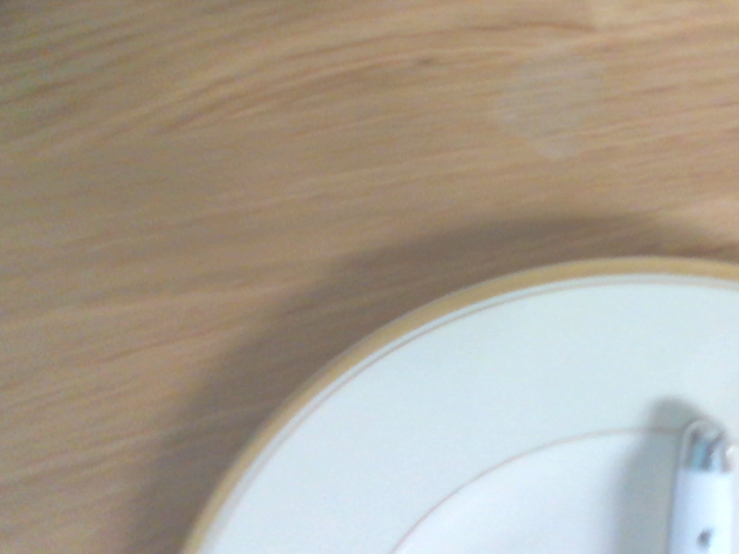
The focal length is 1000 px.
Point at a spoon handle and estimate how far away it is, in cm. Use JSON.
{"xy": [696, 523], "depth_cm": 24.4}
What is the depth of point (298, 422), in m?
0.241
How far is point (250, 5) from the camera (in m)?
0.268
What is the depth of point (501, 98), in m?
0.263
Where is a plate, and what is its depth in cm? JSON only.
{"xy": [458, 422], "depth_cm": 24.4}
